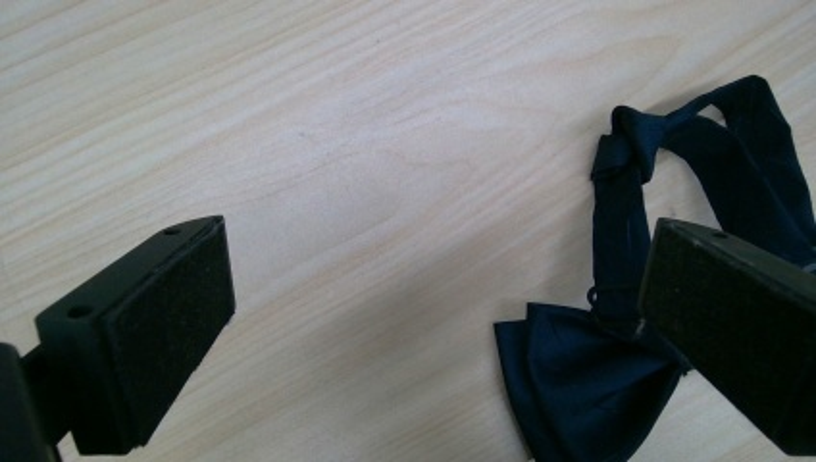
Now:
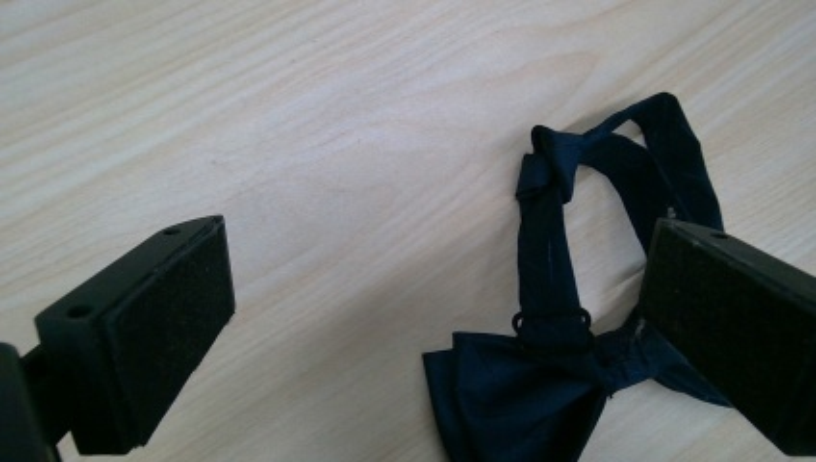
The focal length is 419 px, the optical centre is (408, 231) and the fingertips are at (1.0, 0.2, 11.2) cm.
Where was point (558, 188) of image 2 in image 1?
[638, 168]
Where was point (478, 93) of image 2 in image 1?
[556, 75]
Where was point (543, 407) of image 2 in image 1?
[616, 379]
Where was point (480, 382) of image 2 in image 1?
[551, 352]
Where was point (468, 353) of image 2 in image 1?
[541, 324]
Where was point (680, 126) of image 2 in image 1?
[769, 110]
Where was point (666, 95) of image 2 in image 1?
[755, 78]
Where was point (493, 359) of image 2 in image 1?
[566, 330]
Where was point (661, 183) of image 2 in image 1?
[747, 167]
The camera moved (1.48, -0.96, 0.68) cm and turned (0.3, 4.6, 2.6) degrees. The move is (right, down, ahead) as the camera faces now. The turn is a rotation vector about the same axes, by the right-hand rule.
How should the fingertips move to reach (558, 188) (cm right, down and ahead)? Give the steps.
Match in image 1: (638, 168)
Lens distortion: small
With the camera's turn undone = (638, 168) rotated by (-0.3, -4.6, -2.6) degrees = (593, 163)
Parallax in x = 593 - 558 = 35 px
Pixels from centre = 593 - 408 = 185 px
Depth = (focal length × move right - pixels from centre × move ahead) / parallax = (419 × 1.48 - 185 × 0.68) / 35 = (620.12 - 125.8) / 35 = 494.32 / 35 = 14.1 cm
Right of the camera = (x - centre x) × depth / focal length = (558 - 408) × 14.1 / 419 = 5.0 cm
Down from the camera = (y - centre y) × depth / focal length = (188 - 231) × 14.1 / 419 = -1.4 cm
Offset = (right, down, depth) - fingertips = (5.0, -1.4, 14.1) - (1.0, 0.2, 11.2) = (4.0, -1.6, 2.9) cm
Between the fingers? no
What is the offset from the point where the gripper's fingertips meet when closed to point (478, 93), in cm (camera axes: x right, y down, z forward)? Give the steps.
Match in image 1: (556, 75)
Lens distortion: small
With the camera's turn undone = (556, 75) rotated by (-0.3, -4.6, -2.6) degrees = (512, 76)
Parallax in x = 512 - 478 = 34 px
Pixels from centre = 512 - 408 = 104 px
Depth = (focal length × move right - pixels from centre × move ahead) / parallax = (419 × 1.48 - 104 × 0.68) / 34 = (620.12 - 70.72) / 34 = 549.4 / 34 = 16.2 cm
Right of the camera = (x - centre x) × depth / focal length = (478 - 408) × 16.2 / 419 = 2.7 cm
Down from the camera = (y - centre y) × depth / focal length = (93 - 231) × 16.2 / 419 = -5.3 cm
Offset = (right, down, depth) - fingertips = (2.7, -5.3, 16.2) - (1.0, 0.2, 11.2) = (1.7, -5.5, 5.0) cm
Between the fingers? no
